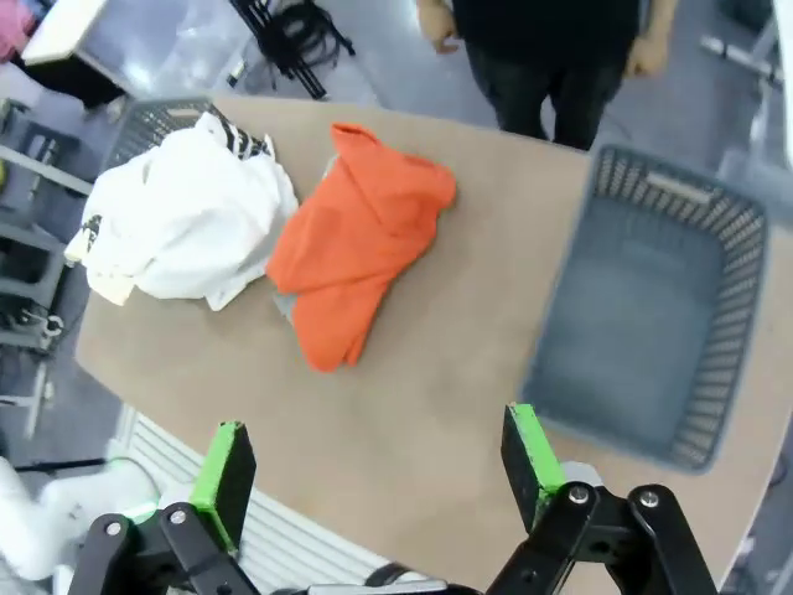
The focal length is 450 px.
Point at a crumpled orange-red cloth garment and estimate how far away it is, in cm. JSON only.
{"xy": [358, 234], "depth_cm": 53.7}
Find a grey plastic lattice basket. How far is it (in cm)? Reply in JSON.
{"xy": [644, 310], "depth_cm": 50.3}
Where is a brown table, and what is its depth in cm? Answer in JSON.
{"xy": [471, 409], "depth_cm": 54.6}
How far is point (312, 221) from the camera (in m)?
0.54
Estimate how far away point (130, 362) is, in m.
0.71
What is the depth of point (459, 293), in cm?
57.2
